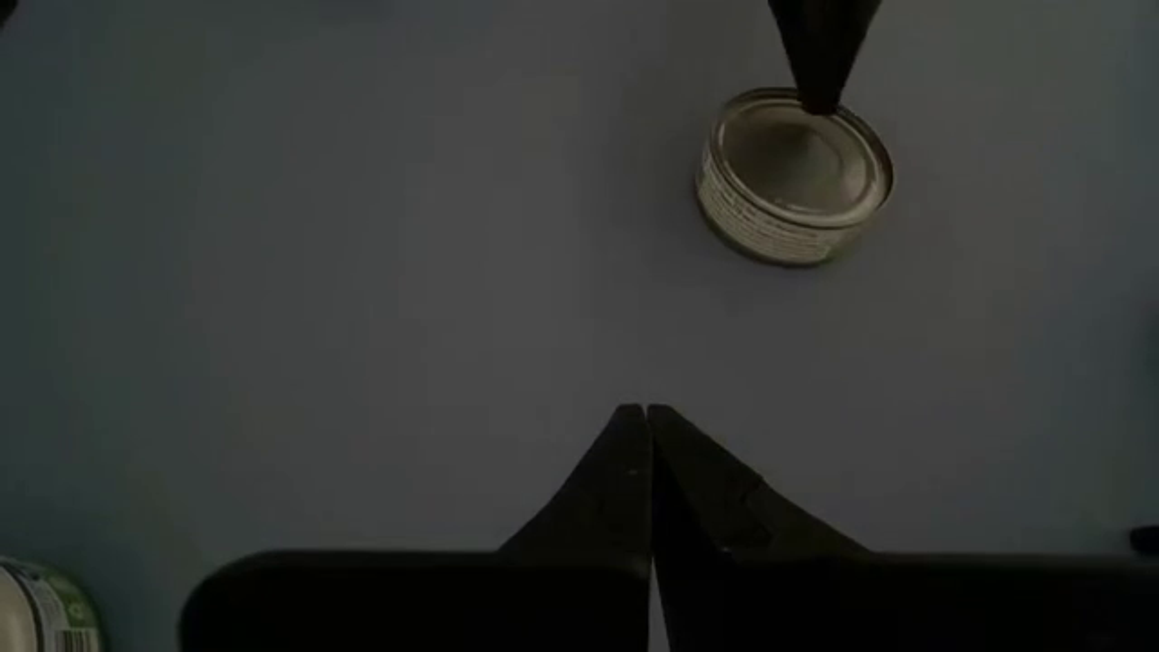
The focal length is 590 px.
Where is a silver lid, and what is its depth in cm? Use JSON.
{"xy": [806, 165], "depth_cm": 26.7}
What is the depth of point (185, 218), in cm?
25.1
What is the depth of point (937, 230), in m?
0.297
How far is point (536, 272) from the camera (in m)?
0.258
